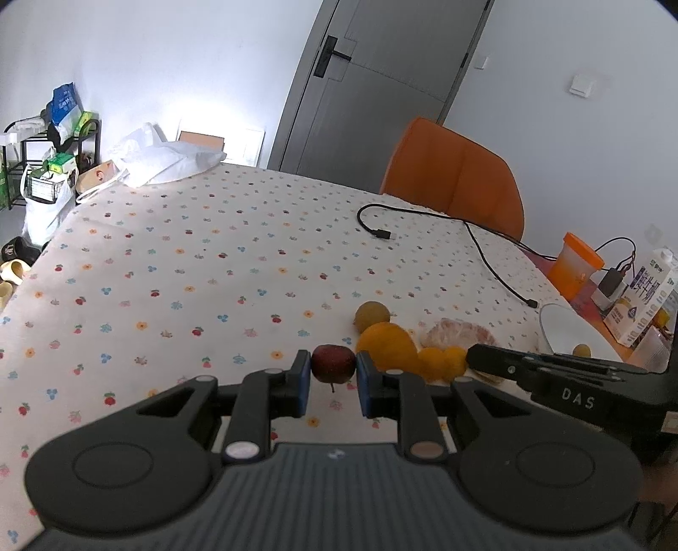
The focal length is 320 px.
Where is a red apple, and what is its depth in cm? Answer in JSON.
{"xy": [333, 363], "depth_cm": 13.8}
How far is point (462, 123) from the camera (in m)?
1.44
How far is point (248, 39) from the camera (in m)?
1.13
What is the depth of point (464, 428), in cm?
7.5
